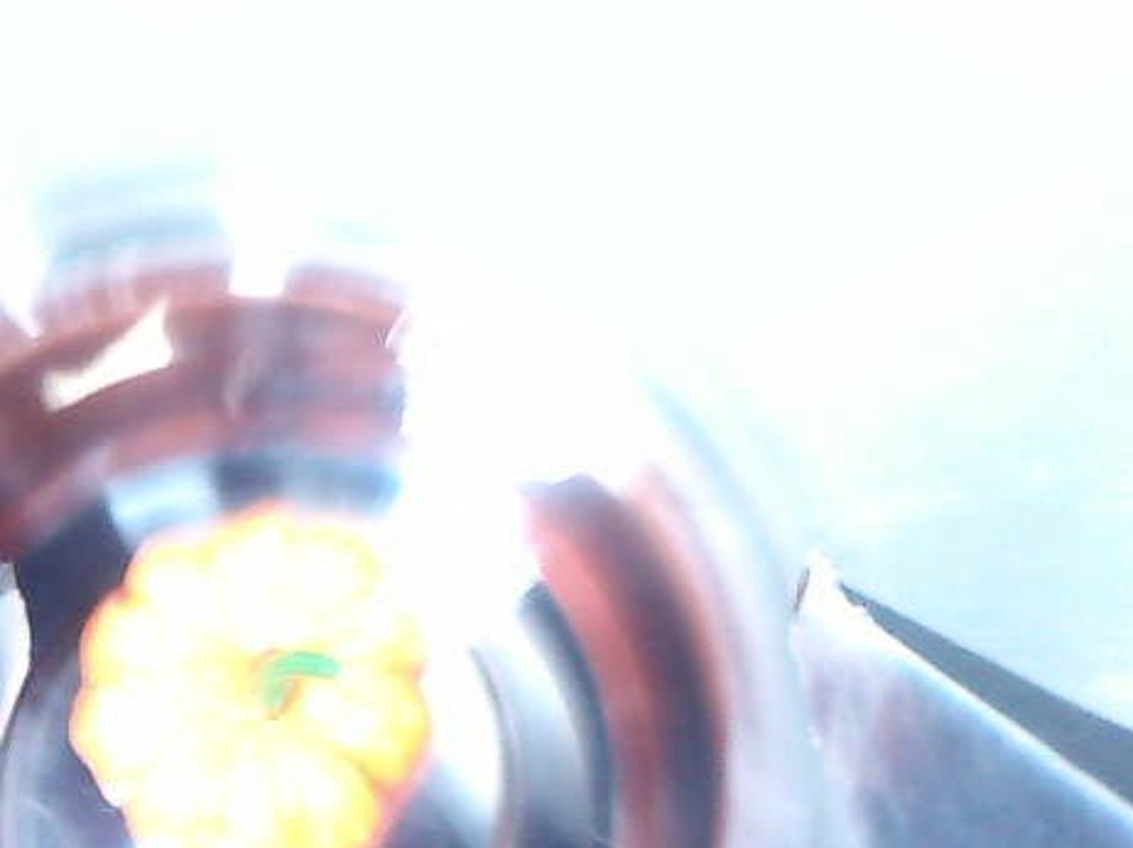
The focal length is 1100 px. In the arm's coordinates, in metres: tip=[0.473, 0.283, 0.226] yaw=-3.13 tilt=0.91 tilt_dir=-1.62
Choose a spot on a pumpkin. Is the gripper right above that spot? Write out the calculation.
Pumpkin: pixel (248, 716)
Where the gripper would land: (355, 796)
Offset right in the picture ≈ -0.025 m
Offset up in the picture ≈ 0.016 m
Picture right, in the arm's axes = (cos(yaw), sin(yaw)) = (cos(-3.13), sin(-3.13)) = (-1.000, -0.012)
Picture up, in the arm's axes = (-sin(yaw), cos(yaw)) = (0.012, -1.000)
Move = offset right · picture right + offset up · picture up = -0.025 · (-1.000, -0.012) + 0.016 · (0.012, -1.000) = (0.025, -0.016) m
New position = tip + move = (0.473, 0.283) + (0.025, -0.016) = (0.498, 0.267) m
Length of the move = √(0.025² + (-0.016)²) = 0.030 m
Lined up (within 0.02 m)? 0.030 ≥ 0.02, so no
